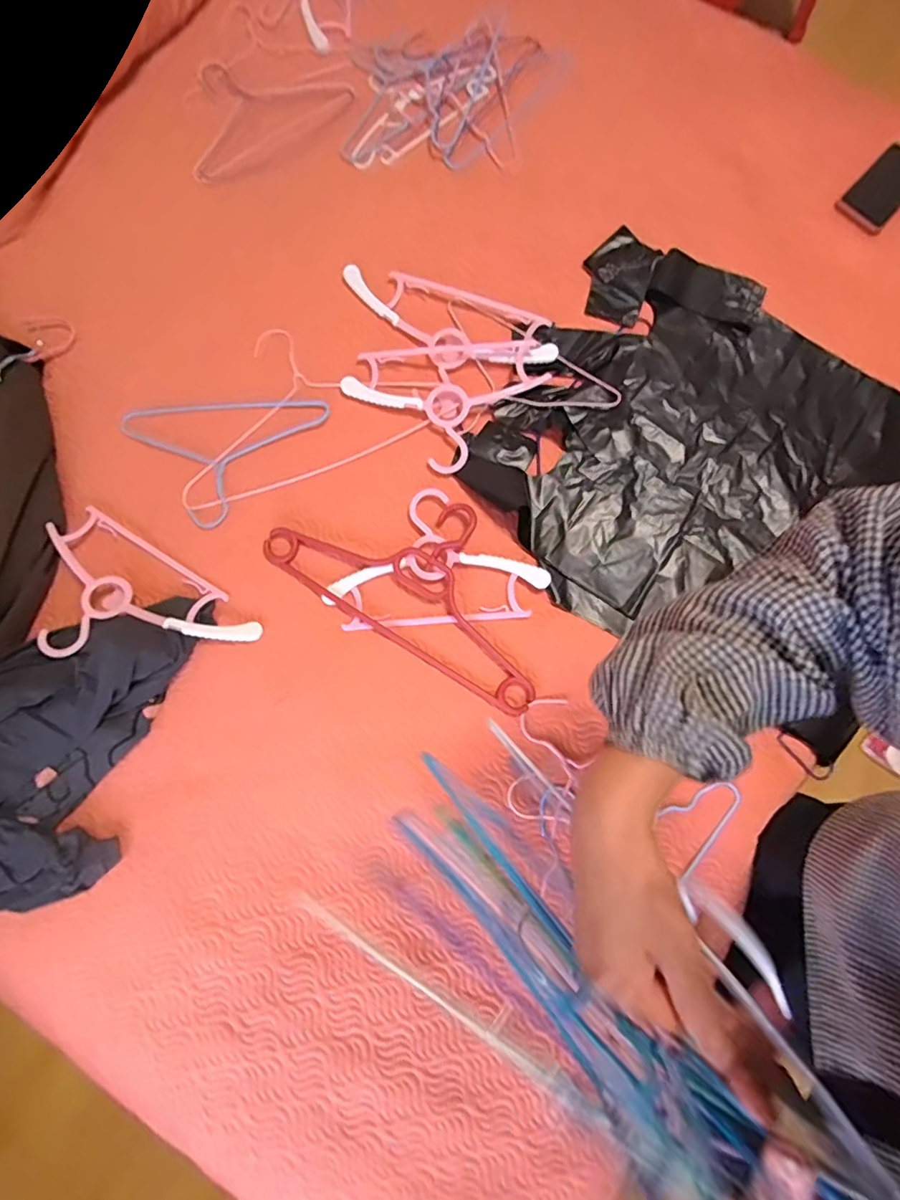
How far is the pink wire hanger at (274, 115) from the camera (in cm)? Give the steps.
Endpoints: (204, 91), (355, 91)
Physical size ≈ 24.1 cm
Size in the image = 355 - 204 = 151 px
Focal length ≈ 550 px
Distance = focal length × physical size / size in the image = 550 × 24.1 / 151 = 87.8 cm
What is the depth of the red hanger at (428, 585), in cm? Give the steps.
Endpoints: (270, 531), (536, 696)
Physical size ≈ 39.8 cm
Size in the image = √((536 - 270)² + (696 - 531)²) = 313 px
Distance = focal length × physical size / size in the image = 550 × 39.8 / 313 = 69.9 cm
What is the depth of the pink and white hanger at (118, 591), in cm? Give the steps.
Endpoints: (36, 645), (262, 625)
Physical size ≈ 28.0 cm
Size in the image = √((262 - 36)² + (645 - 625)²) = 227 px
Distance = focal length × physical size / size in the image = 550 × 28.0 / 227 = 67.8 cm
